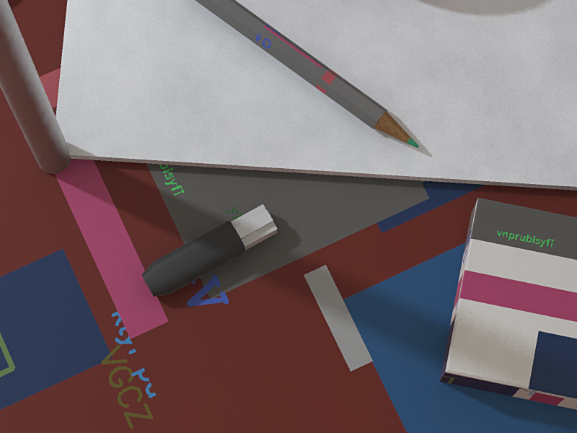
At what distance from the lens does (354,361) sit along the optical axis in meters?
0.692

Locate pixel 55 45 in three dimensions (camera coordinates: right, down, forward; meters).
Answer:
(-0.096, -0.071, 0.723)

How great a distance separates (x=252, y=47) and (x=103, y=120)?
0.222ft

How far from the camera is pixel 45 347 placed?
2.272 ft

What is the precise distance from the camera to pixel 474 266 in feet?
2.213

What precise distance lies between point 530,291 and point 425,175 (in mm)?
67

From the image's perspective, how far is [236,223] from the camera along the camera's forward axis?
69.5 centimetres

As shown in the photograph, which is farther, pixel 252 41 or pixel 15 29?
pixel 252 41

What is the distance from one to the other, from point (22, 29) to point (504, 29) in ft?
0.651

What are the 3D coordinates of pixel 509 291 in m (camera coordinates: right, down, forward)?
(0.085, 0.029, 0.672)

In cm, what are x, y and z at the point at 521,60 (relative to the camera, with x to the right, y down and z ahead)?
(9.5, -6.3, 71.5)

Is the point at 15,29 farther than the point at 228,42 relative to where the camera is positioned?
No

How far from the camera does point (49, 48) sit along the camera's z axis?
2.369 feet

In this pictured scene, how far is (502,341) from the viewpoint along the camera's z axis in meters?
0.668

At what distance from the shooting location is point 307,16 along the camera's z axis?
71.9 centimetres

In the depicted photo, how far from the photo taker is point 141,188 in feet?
2.323

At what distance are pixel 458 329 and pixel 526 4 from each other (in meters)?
0.144

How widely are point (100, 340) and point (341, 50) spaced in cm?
15.3

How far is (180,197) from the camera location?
70.7 cm

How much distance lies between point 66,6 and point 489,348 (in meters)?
0.225
